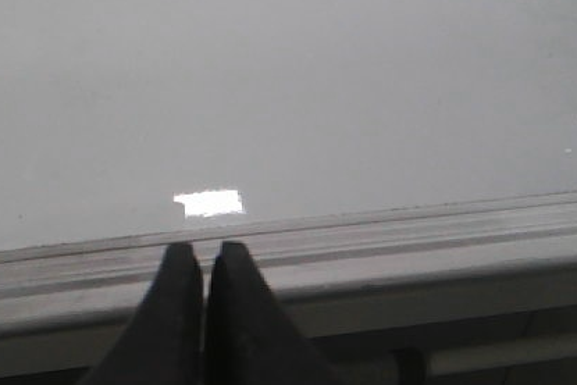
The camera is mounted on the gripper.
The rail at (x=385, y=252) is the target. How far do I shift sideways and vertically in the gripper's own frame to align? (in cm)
right: 4.9 cm, down: 3.1 cm
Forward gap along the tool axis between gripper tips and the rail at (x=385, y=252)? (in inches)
about 2.3 in
